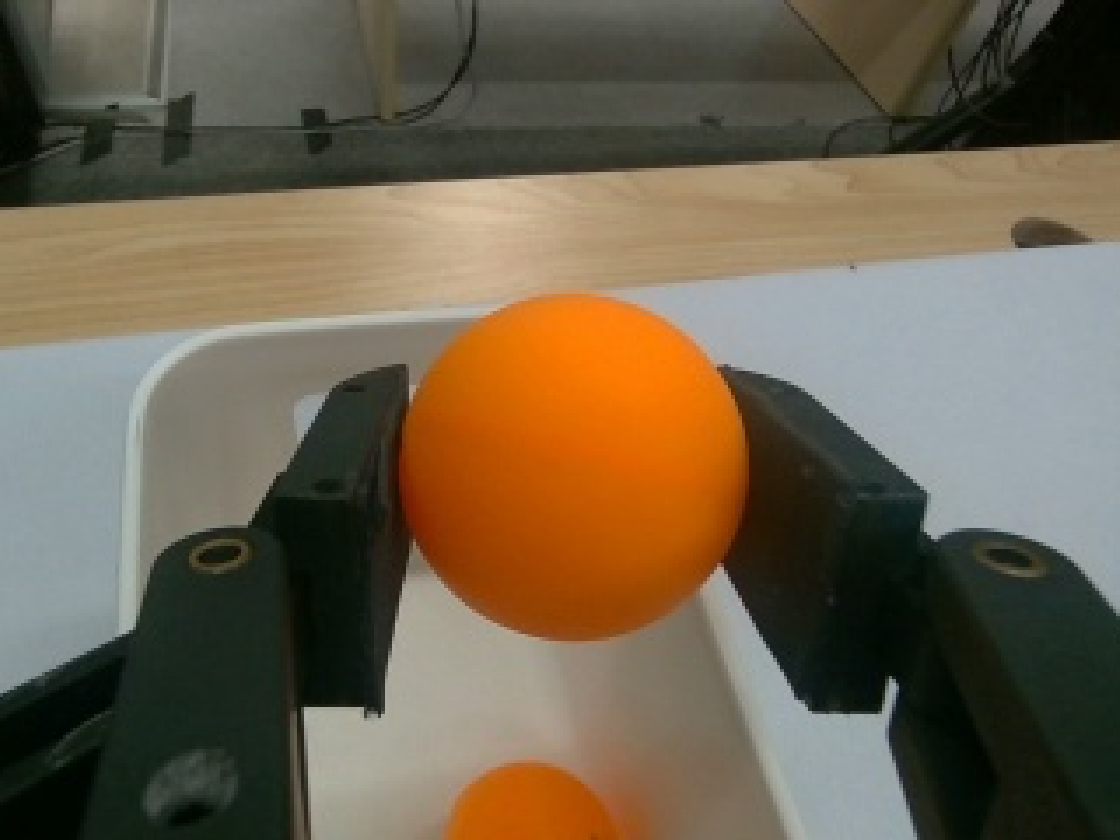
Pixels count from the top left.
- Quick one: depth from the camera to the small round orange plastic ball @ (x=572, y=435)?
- 0.083 metres
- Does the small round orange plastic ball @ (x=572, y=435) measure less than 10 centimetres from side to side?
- yes
